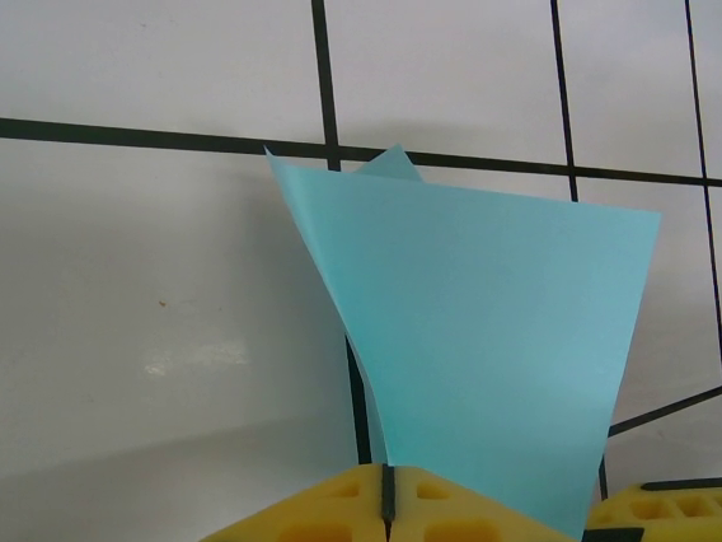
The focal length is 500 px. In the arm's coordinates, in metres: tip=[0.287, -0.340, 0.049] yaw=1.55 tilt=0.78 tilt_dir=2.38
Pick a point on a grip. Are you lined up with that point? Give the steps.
Grip: pixel (454, 519)
Spot straight below the gripper: (300, 454)
Gap right in the image ≈ -0.004 m
Gap up in the image ≈ 0.003 m
Image right, in the arm's axes = (cos(yaw), sin(yaw)) = (cos(1.55), sin(1.55)) = (0.021, 1.000)
Image up, in the arm's axes = (-sin(yaw), cos(yaw)) = (-1.000, 0.021)
Move = gap right · image right + gap up · image up = -0.004 · (0.021, 1.000) + 0.003 · (-1.000, 0.021) = (-0.003, -0.004) m
New position = tip + move = (0.287, -0.340) + (-0.003, -0.004) = (0.284, -0.344) m
Length of the move = √((-0.003)² + (-0.004)²) = 0.005 m
Lined up (within 0.02 m)? 0.005 < 0.02, so yes
